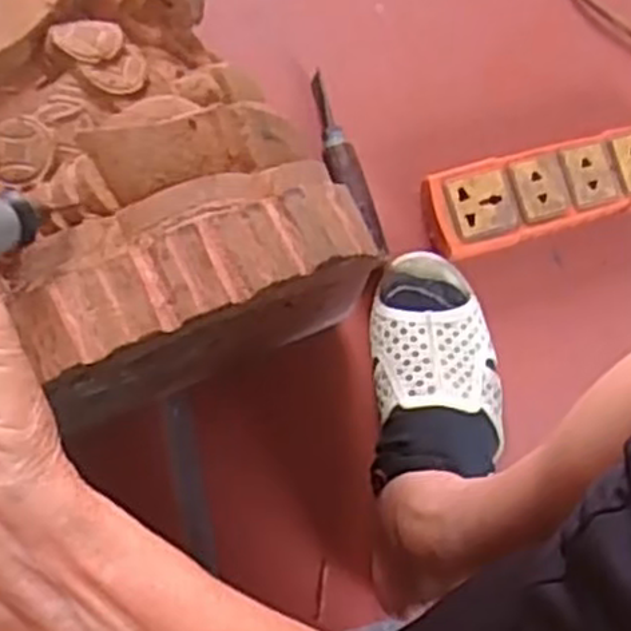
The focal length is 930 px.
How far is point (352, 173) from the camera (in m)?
0.65
